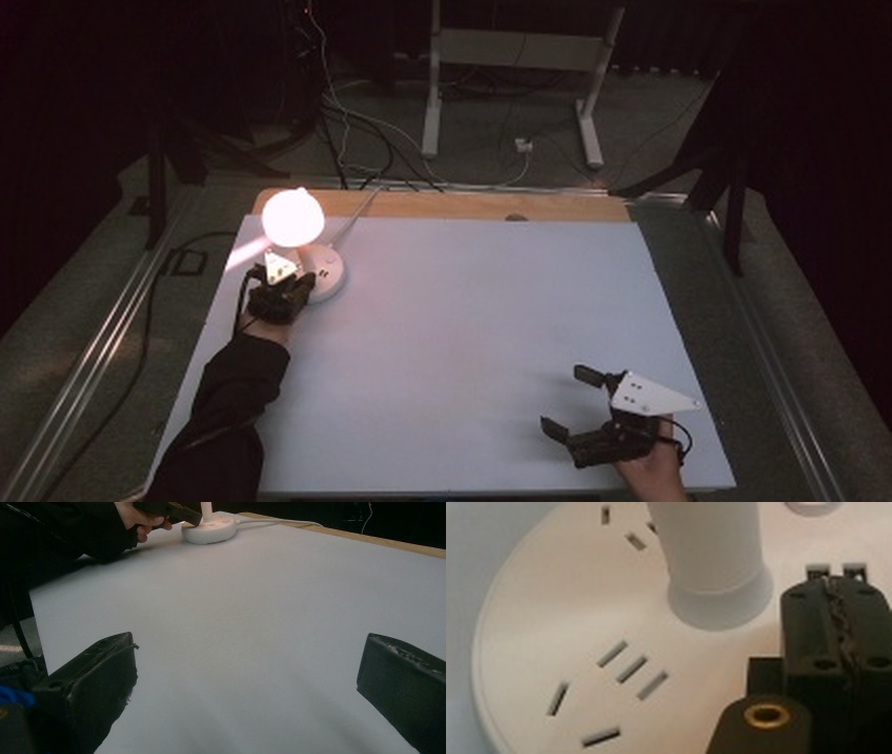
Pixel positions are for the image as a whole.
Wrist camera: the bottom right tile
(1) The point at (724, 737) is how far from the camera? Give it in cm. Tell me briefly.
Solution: About 6.8 cm.
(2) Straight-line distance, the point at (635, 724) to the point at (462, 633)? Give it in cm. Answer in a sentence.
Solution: They're about 8.8 cm apart.
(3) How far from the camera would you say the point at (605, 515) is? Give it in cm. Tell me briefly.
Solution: Maybe 15.7 cm.
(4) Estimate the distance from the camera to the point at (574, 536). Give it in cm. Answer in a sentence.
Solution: That's 15.2 cm.
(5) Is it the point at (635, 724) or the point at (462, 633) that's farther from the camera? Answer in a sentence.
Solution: The point at (462, 633), it's more distant.
